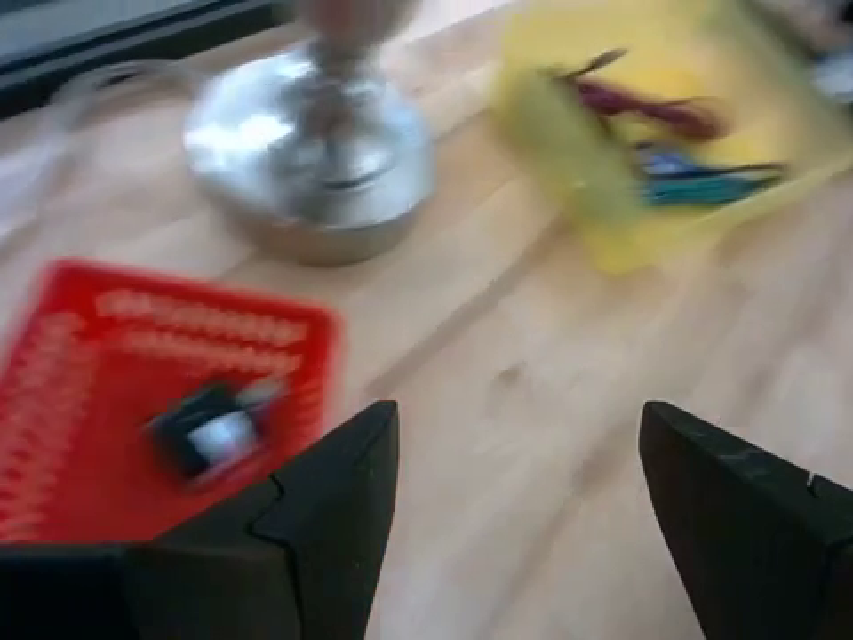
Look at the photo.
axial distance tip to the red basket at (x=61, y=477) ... 9.1cm
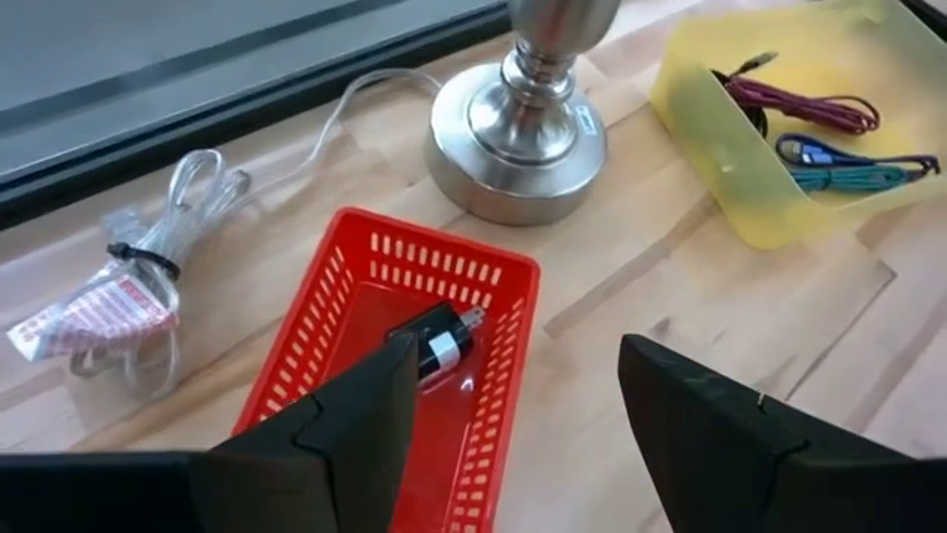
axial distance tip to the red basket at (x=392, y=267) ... 15.5cm
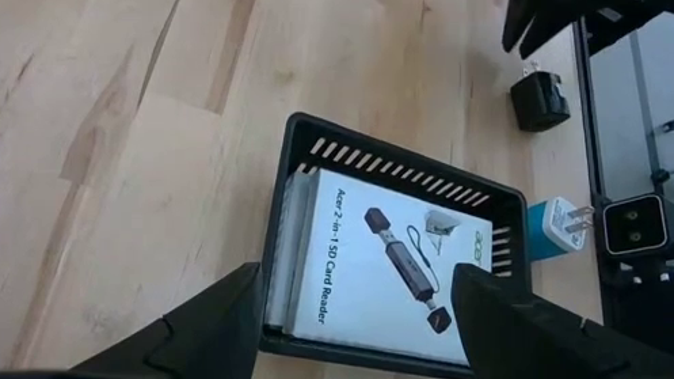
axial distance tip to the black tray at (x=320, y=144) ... 13.6cm
